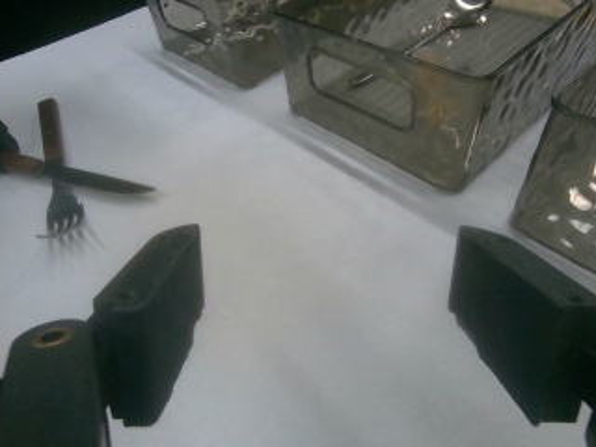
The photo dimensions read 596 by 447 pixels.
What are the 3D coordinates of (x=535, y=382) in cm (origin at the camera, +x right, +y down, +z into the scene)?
(4.3, 2.9, 7.3)

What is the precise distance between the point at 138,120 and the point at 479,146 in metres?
0.263

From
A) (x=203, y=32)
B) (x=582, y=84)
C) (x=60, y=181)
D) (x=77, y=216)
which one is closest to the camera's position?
(x=582, y=84)

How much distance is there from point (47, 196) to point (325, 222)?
0.655 ft

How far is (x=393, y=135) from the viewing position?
24.5 cm

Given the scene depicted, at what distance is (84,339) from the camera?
0.062 metres

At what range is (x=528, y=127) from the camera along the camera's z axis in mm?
269

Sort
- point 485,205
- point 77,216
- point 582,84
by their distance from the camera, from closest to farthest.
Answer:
point 582,84
point 485,205
point 77,216

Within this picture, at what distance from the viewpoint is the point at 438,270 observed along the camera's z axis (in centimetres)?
20.9

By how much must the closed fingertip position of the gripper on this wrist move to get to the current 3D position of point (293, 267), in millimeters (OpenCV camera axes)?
(-9, 15, 108)

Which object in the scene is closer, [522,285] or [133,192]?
[522,285]

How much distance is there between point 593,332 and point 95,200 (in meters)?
0.281

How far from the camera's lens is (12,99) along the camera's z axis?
38.0cm

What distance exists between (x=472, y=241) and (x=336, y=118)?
202 millimetres

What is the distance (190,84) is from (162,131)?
6.9 cm

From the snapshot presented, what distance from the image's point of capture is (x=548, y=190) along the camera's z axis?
19.1 cm

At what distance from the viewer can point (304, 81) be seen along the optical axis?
11.08 inches

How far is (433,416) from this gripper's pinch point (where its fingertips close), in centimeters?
9.9

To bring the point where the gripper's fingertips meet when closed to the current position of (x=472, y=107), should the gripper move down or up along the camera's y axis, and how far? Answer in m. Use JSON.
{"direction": "up", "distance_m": 0.066}

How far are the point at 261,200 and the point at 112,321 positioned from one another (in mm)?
196

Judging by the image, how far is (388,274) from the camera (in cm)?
21.1

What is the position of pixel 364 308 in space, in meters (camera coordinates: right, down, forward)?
(0.032, 0.042, 0.200)

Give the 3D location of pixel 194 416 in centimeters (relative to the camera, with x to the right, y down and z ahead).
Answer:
(-4.5, 8.4, 17.3)

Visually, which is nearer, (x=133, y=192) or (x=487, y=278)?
(x=487, y=278)

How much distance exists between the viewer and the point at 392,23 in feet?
1.160

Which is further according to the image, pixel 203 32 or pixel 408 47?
pixel 408 47

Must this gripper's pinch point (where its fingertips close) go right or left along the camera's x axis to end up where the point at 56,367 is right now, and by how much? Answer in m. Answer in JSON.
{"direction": "left", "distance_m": 0.041}
